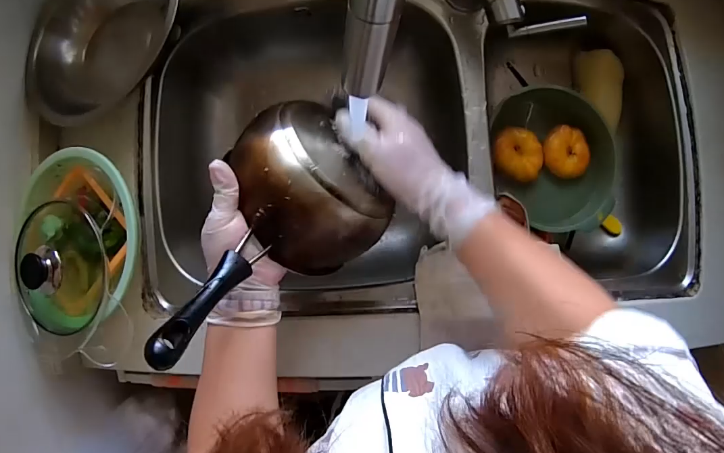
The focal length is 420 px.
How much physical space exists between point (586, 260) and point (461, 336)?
0.982 ft

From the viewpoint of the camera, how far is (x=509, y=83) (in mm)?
618

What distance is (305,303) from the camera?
64.2 cm

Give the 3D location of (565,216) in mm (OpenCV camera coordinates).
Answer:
(302, -22, 565)

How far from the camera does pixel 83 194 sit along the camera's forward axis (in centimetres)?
44.2

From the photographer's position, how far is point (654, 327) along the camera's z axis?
257 mm

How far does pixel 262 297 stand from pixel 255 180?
0.329 ft

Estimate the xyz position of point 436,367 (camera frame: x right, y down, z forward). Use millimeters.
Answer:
(60, 111, 316)

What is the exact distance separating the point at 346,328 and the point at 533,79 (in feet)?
1.625

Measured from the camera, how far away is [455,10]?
48.1 cm

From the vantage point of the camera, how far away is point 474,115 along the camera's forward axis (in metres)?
0.484

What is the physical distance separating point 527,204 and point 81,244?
63.4cm

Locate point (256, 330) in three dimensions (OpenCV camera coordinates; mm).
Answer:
(-91, 88, 341)

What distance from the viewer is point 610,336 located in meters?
0.249

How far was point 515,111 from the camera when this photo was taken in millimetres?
1002

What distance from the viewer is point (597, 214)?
54.1cm

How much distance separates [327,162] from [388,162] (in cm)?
5.2
